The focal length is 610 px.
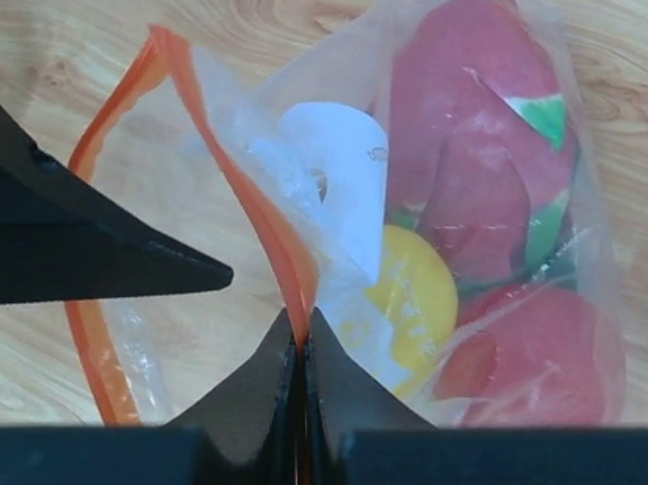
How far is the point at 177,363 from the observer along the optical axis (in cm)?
34.3

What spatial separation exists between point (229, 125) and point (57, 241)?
5.7 cm

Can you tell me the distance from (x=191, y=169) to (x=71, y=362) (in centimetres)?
13.5

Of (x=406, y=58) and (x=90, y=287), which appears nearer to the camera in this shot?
(x=90, y=287)

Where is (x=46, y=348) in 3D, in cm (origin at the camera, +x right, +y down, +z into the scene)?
(-16.6, 6.3, 35.6)

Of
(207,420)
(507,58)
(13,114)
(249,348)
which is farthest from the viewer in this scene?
(13,114)

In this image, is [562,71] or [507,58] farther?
[562,71]

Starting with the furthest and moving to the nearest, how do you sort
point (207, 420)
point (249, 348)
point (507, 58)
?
1. point (249, 348)
2. point (507, 58)
3. point (207, 420)

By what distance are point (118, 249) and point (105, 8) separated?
0.816 ft

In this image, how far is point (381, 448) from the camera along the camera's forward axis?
0.108 feet

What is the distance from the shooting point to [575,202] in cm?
29.0

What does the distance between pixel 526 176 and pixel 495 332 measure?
73 millimetres

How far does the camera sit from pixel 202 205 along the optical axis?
0.344 m

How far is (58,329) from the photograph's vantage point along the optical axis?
0.355 m

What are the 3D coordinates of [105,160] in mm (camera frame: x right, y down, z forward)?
(-128, -48, 351)

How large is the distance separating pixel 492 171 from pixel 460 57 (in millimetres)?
58

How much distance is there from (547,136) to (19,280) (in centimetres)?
22.5

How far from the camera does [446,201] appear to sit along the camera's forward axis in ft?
0.944

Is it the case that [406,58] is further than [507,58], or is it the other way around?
[406,58]

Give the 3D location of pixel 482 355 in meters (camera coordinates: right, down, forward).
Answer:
(0.071, 0.051, 0.274)

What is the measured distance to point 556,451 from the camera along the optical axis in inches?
1.30

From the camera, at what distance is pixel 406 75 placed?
30.0 centimetres

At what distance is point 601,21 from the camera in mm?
318
